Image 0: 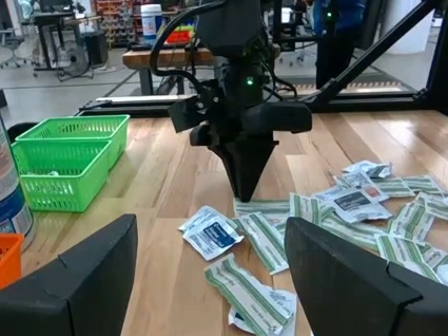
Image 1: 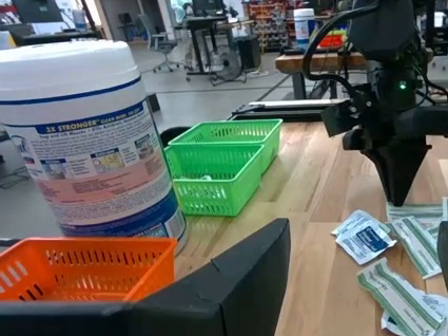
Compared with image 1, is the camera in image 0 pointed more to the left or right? right
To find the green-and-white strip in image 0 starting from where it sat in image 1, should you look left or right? left
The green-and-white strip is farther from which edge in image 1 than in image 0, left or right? left
